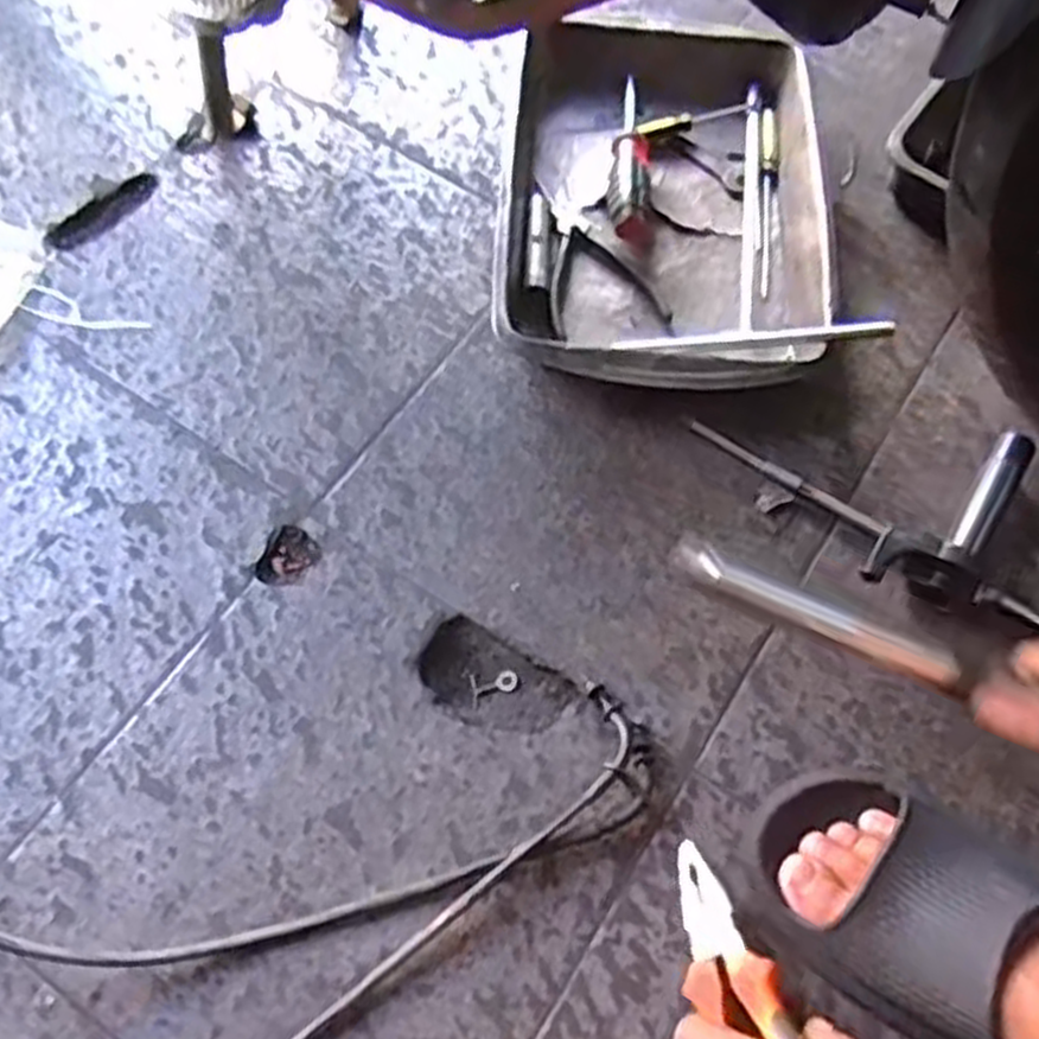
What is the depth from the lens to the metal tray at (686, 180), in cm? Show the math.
Edge pixels: (664, 24), (664, 388)
Actual size parallel to the image plane ≈ 28.7 cm
Apparent size = 388 - 24 = 364 px
Focal length ≈ 940 px
Depth = focal length × actual size / apparent size = 940 × 28.7 / 364 = 74.1 cm
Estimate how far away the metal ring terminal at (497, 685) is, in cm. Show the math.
Edge pixels: (470, 691), (520, 683)
Actual size parallel to the image plane ≈ 3.3 cm
Apparent size = √((520 - 470)² + (691 - 683)²) = 51 px
Depth = focal length × actual size / apparent size = 940 × 3.3 / 51 = 60.8 cm
